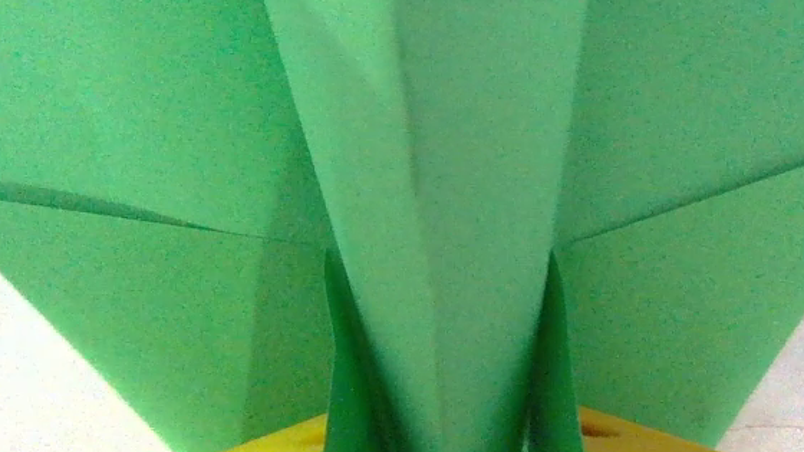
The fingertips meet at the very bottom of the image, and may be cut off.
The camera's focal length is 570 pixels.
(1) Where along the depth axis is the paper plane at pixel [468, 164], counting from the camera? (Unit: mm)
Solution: 62
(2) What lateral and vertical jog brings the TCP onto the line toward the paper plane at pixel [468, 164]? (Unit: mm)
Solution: 1 to the right and 51 up
